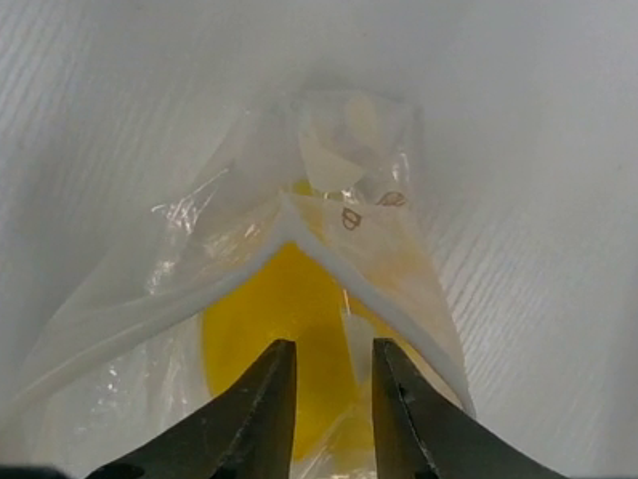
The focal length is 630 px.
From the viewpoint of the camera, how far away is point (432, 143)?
21.2 centimetres

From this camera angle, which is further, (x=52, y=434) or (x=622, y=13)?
(x=52, y=434)

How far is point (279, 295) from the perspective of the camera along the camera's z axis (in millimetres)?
205

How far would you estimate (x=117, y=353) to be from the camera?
0.22 metres

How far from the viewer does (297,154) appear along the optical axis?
0.21 meters

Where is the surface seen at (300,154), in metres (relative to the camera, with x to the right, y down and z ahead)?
(-0.006, -0.029, 0.215)

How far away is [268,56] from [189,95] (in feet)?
0.09

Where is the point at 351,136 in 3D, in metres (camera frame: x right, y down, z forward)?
(0.011, -0.034, 0.213)

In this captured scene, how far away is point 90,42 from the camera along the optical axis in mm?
205

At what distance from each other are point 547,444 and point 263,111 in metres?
0.16

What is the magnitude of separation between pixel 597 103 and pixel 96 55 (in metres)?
0.17

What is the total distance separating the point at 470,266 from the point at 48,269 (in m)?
0.14

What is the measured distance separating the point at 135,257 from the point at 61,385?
54 mm

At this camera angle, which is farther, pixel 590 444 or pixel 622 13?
pixel 590 444

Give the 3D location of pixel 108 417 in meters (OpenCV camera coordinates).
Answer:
(-0.076, 0.065, 0.228)

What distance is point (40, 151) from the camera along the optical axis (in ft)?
0.69

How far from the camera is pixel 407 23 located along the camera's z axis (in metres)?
0.21

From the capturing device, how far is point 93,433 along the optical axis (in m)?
0.23

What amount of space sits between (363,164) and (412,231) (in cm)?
2.9

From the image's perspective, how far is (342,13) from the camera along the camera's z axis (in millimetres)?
205
